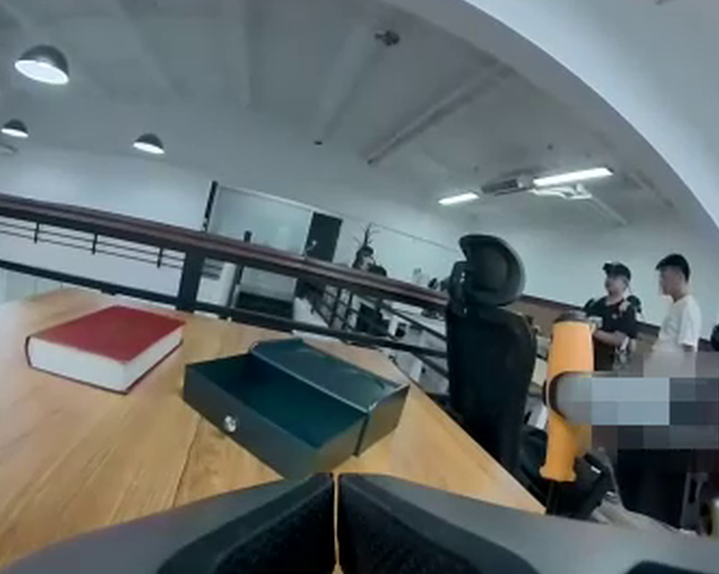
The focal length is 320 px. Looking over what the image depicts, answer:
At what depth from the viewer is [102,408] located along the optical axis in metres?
0.321

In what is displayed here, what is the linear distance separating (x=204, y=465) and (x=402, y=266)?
5.871 meters

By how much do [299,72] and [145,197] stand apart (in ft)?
10.630

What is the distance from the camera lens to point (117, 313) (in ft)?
1.757

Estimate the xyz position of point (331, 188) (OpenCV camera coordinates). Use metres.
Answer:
(-0.493, -1.803, 5.860)

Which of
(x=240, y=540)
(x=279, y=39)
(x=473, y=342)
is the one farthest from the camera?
(x=279, y=39)

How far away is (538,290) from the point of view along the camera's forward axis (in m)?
5.008

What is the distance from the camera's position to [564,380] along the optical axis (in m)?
0.156

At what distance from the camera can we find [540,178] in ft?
13.355

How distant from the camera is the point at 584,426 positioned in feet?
0.495

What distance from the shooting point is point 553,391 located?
0.160 metres

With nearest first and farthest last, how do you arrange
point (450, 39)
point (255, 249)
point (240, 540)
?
point (240, 540), point (255, 249), point (450, 39)

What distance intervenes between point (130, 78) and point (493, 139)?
5382 mm

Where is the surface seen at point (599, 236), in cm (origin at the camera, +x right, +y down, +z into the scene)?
(363.7, -81.9, 444.2)

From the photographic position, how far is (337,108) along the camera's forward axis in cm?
462.1

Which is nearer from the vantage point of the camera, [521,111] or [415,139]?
[521,111]

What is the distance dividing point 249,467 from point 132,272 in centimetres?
597.3

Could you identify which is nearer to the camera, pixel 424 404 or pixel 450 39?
pixel 424 404

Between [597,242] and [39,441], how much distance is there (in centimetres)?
582.8

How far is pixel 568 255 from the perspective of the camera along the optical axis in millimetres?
4748

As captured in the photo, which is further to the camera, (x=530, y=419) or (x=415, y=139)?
(x=415, y=139)

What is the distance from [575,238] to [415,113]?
10.146 ft

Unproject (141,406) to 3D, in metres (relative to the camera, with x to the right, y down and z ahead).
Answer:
(-0.289, 0.157, 0.360)
